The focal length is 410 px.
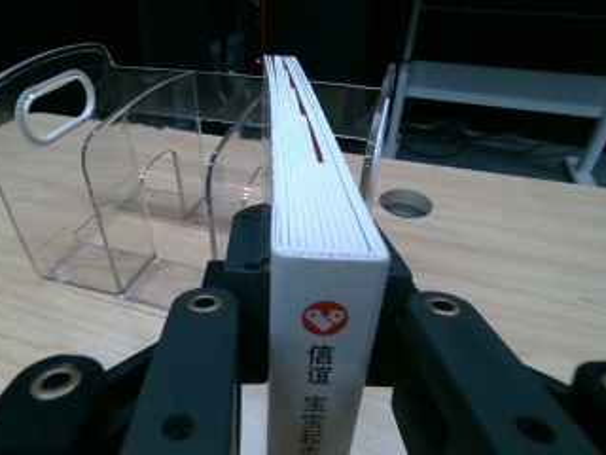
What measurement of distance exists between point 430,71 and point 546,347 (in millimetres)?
1607

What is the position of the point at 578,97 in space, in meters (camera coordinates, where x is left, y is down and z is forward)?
(-1.005, -0.477, 1.596)

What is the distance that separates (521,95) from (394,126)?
1.547 ft

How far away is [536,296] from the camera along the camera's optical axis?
0.313 m

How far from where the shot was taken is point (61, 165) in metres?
0.305

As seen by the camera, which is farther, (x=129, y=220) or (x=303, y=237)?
(x=129, y=220)

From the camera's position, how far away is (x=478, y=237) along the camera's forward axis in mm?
366

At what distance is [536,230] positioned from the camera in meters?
0.376

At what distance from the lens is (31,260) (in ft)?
0.968

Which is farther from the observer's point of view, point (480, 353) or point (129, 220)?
point (129, 220)

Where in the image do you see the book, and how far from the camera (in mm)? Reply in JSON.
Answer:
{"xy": [320, 218], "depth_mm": 74}

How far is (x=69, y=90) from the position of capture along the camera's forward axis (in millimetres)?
312

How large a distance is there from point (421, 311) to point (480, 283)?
273 mm

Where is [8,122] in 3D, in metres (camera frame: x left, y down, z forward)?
(0.194, -0.069, 0.253)

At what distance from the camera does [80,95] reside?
0.324 metres

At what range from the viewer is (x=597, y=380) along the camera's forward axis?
2.43 inches

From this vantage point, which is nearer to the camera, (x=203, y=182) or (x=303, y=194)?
(x=303, y=194)

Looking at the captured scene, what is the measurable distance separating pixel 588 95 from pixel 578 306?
5.316 ft
